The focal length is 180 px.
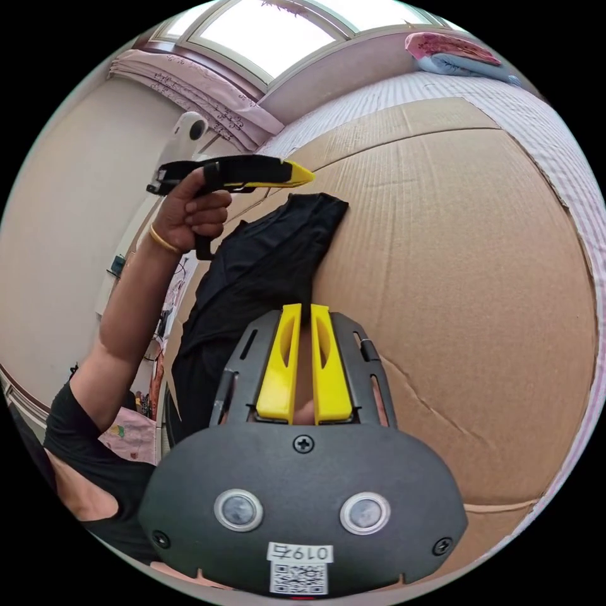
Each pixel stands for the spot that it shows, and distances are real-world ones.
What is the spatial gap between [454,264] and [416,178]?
21.4cm

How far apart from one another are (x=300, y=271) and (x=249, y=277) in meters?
0.198

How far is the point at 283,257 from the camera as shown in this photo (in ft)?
1.334

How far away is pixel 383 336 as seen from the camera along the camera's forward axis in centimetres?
21.9

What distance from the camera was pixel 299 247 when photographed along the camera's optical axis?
1.231 feet

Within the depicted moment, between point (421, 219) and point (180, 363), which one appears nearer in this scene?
point (421, 219)

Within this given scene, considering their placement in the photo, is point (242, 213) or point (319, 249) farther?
point (242, 213)

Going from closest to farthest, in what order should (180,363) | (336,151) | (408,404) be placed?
(408,404) < (336,151) < (180,363)

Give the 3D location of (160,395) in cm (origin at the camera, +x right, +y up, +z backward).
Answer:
(-142.2, -85.7, -127.6)

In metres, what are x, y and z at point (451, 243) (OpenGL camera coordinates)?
(0.210, 0.092, -0.191)

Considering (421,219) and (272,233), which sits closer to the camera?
(421,219)

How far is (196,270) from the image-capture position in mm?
1111

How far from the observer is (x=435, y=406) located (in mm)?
148

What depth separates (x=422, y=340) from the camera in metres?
0.185

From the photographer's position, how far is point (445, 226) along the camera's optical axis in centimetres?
20.3

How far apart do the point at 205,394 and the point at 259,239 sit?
522mm

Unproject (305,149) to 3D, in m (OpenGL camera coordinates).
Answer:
(0.005, 0.803, -0.686)

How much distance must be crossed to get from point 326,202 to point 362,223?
12.6cm

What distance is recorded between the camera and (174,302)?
1361 mm

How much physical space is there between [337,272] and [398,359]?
177 mm

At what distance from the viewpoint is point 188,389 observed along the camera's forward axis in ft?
1.797

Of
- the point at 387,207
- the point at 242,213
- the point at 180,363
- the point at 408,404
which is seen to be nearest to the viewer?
the point at 408,404

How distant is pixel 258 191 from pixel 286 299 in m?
0.839
